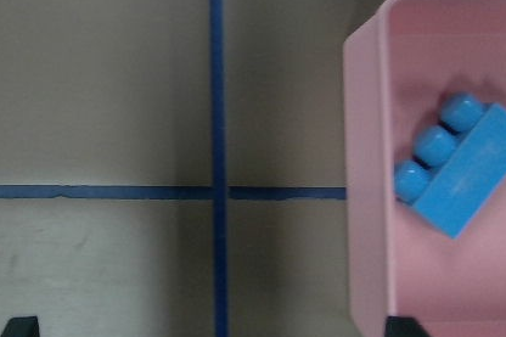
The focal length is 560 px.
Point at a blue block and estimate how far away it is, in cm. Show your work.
Location: (443, 190)
Endpoints: (417, 212), (500, 107)
Size in pixels = sqrt((500 - 417)**2 + (212 - 107)**2) = 134 px
Real size ~ 9.6 cm
Distance from the camera = focal length * real size / size in pixels = 560 * 9.6 / 134 = 40.1 cm
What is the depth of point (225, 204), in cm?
43.7
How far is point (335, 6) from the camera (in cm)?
43.1
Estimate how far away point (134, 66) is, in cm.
43.4
